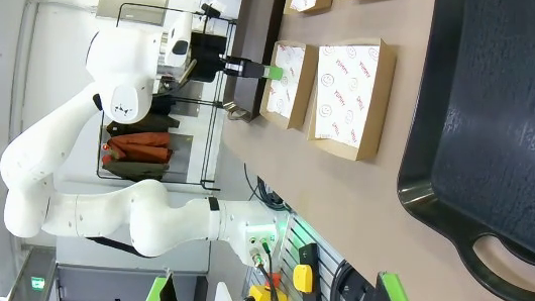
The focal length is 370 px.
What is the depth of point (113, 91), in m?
0.586
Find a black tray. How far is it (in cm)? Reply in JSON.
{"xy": [496, 163], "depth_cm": 26.0}
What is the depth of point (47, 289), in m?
3.546
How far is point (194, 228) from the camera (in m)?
0.926
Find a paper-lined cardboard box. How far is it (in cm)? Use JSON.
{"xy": [285, 99], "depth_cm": 63.5}
